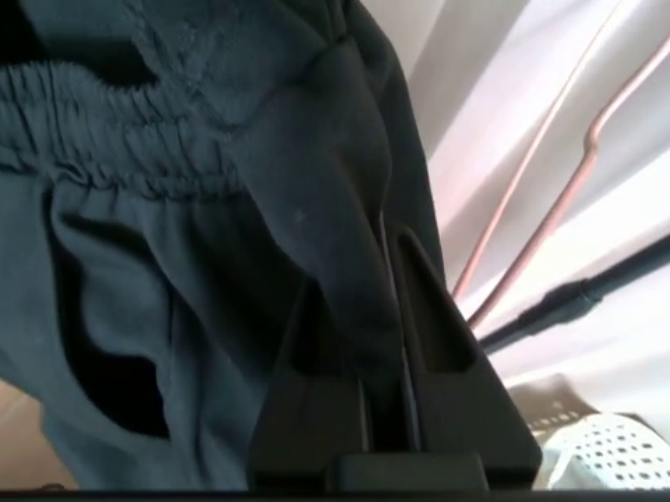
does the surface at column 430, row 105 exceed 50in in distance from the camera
No

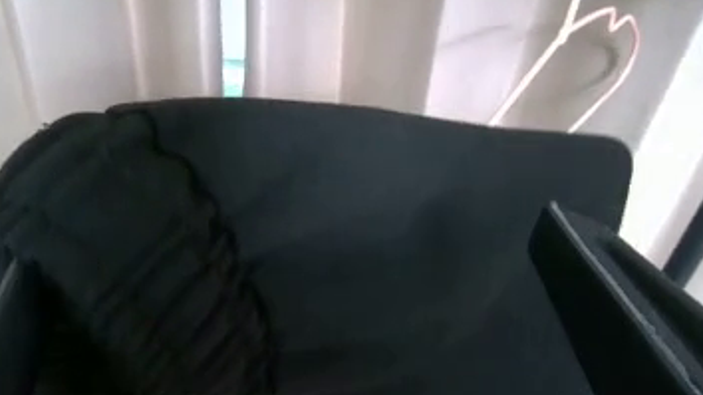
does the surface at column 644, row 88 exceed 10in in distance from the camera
Yes

